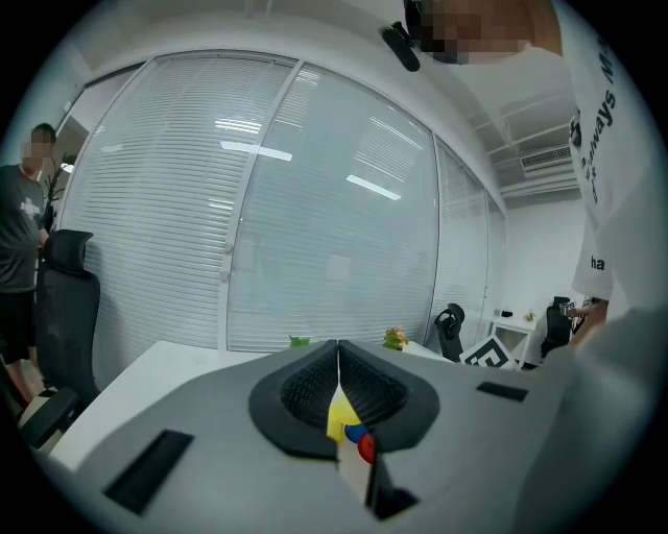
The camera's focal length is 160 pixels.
how much further back is pixel x=470, y=249 compared to pixel x=371, y=244
I need it in meters. No need to be exact. 0.37 m
how much further back is pixel x=401, y=340 compared to pixel x=197, y=294
I need it in meters. No need to be exact. 0.12 m
how much further back is pixel x=443, y=271 compared to pixel x=313, y=184
I need it in meters. No need to be exact. 0.30 m
does pixel x=309, y=197 exceed 0.3 m in distance from the camera
Write 1 for yes and 0 for no. 1
What's the distance between pixel x=309, y=197 and pixel x=197, y=294 in meters? No need to be exact. 0.55 m
